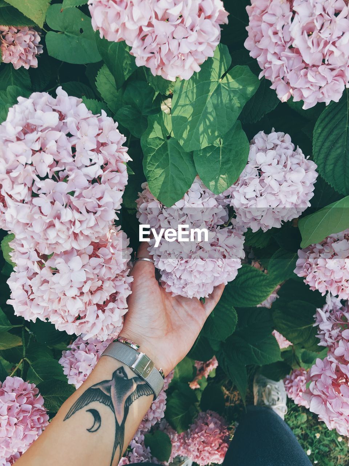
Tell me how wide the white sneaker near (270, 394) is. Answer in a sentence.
The white sneaker near (270, 394) has a width of 3.5 inches.
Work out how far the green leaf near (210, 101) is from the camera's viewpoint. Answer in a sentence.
The depth at the green leaf near (210, 101) is 15.5 inches.
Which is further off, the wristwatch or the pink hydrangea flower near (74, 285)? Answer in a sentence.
Of the wristwatch and the pink hydrangea flower near (74, 285), the one farther from the camera is the wristwatch.
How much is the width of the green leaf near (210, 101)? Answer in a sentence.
The real width of the green leaf near (210, 101) is roughly 3.3 inches.
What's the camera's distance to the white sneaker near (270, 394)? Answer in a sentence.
From the lens, the white sneaker near (270, 394) is about 32.1 inches away.
